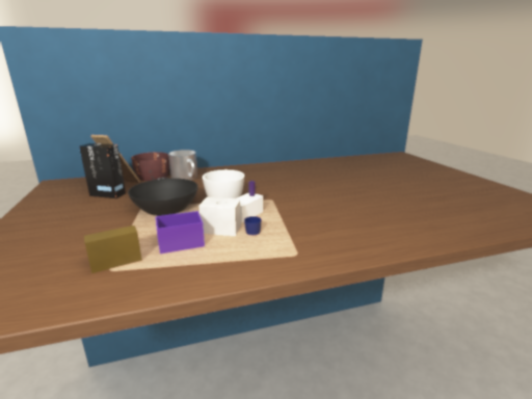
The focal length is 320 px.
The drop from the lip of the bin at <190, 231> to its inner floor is 5 cm.
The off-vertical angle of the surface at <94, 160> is 0°.
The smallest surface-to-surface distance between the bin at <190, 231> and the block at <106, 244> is 3 cm.
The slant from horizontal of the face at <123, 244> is 90°.
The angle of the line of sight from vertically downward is 69°.
